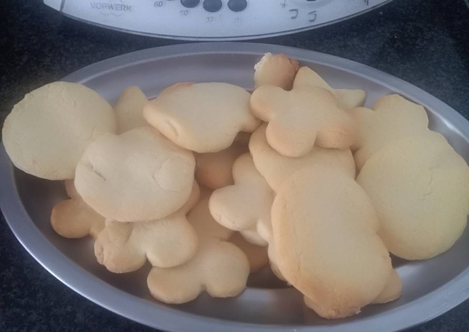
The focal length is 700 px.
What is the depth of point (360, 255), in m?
0.406
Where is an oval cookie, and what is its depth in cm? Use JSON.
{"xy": [135, 175], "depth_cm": 42.5}
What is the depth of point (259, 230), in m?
0.425
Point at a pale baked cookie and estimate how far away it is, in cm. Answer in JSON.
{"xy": [329, 241], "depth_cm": 40.3}
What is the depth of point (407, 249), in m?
0.443
